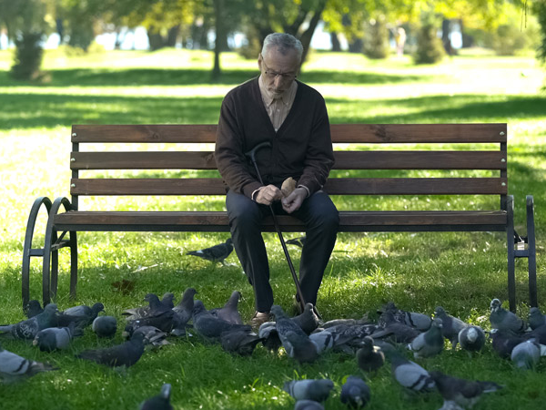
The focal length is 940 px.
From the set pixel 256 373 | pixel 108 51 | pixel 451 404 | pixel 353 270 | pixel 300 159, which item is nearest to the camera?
pixel 451 404

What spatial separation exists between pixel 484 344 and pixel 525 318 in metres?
0.94

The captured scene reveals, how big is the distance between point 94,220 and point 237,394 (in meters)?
1.91

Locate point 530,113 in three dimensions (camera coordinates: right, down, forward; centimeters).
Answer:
(552, -196, 2018)

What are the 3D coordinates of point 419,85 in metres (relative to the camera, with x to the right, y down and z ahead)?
(5.18, -4.25, 33.46)

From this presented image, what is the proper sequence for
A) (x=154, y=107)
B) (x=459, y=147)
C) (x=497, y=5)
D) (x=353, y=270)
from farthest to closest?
(x=497, y=5)
(x=154, y=107)
(x=459, y=147)
(x=353, y=270)

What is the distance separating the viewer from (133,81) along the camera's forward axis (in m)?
33.8

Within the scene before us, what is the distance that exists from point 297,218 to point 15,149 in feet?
30.7

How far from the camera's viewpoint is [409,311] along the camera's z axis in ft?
18.7

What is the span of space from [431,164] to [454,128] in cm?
28

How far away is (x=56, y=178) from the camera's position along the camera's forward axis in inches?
447

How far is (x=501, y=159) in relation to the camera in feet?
19.7

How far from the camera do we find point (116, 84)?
3223 centimetres

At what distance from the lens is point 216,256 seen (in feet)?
22.8

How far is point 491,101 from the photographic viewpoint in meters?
24.1

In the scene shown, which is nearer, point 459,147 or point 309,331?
point 309,331

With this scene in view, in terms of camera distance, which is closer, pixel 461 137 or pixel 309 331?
pixel 309 331

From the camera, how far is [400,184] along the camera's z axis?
235 inches

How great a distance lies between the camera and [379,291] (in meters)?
6.11

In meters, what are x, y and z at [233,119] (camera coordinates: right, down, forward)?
(-0.24, -0.51, 5.62)

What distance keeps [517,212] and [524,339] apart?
4.20 meters

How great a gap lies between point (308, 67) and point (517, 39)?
27787mm

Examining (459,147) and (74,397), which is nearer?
(74,397)
